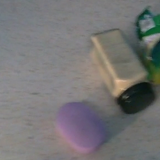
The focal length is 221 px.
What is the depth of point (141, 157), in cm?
23.4
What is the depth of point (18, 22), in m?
0.37
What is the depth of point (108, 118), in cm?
26.1
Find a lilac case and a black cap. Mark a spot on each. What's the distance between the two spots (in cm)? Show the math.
Lilac case: pixel (81, 126), depth ≈ 23.1 cm
Black cap: pixel (136, 98), depth ≈ 23.6 cm
Difference in the image plane ≈ 6.7 cm
Depth difference = 23.6 − 23.1 = 0.5 cm
Total distance = √(difference in the image plane² + depth difference²) = √(6.7² + 0.5²) = 6.7 cm
